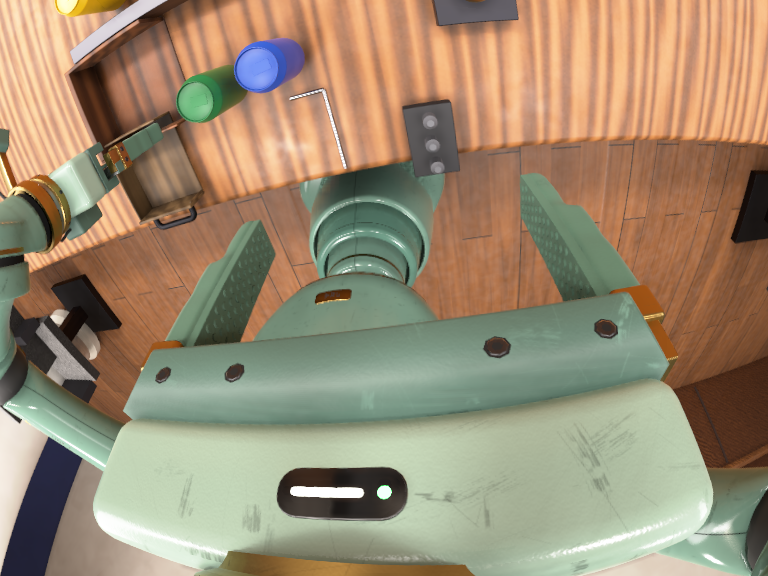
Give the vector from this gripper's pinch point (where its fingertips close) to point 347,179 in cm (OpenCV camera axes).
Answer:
(-9.5, -24.4, 73.8)

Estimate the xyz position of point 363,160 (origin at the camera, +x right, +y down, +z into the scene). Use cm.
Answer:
(-3.2, -19.9, 54.3)

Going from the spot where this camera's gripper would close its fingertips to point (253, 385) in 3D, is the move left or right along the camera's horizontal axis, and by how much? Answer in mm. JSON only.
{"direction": "left", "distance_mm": 27}

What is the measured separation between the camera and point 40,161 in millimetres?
504

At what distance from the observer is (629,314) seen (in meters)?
0.057

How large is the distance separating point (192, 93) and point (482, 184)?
1.175 metres

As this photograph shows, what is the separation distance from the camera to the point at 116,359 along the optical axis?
7.461ft

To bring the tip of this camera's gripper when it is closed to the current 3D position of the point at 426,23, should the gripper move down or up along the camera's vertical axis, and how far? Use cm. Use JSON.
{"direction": "up", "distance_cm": 32.9}

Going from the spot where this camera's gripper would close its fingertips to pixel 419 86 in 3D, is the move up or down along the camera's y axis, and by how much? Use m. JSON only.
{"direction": "up", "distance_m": 0.258}

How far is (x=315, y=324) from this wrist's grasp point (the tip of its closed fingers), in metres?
0.402

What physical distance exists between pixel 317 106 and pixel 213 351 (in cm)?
50.4

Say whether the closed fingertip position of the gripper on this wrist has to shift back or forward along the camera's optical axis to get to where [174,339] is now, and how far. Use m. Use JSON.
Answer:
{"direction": "back", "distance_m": 0.050}

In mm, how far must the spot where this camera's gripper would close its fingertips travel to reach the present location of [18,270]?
274

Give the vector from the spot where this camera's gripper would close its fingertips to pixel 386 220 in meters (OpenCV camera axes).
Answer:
(0.003, -0.122, 0.663)

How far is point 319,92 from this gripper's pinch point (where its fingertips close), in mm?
415

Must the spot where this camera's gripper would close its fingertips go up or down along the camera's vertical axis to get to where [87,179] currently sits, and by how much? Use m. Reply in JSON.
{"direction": "up", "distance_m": 0.061}

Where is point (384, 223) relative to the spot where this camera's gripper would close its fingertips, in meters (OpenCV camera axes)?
(-0.001, -0.113, 0.653)

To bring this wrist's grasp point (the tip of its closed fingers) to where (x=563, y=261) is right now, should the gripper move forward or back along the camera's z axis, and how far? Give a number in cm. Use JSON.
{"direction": "back", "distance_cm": 5.0}

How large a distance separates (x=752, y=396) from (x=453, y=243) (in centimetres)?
332.9

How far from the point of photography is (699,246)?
56.96 inches
